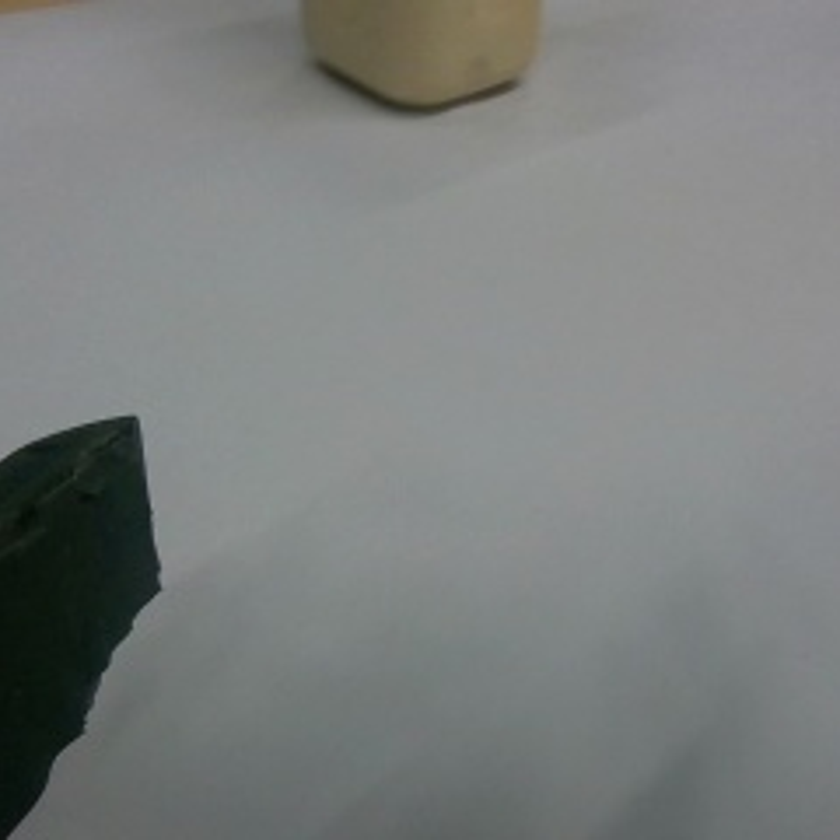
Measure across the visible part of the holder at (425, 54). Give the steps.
Real size ≈ 9.3 cm
Edges: (313, 56), (533, 56)
Size in the image = 533 - 313 = 220 px
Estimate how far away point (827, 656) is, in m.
0.16
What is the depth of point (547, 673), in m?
0.15
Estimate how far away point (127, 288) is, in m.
0.22
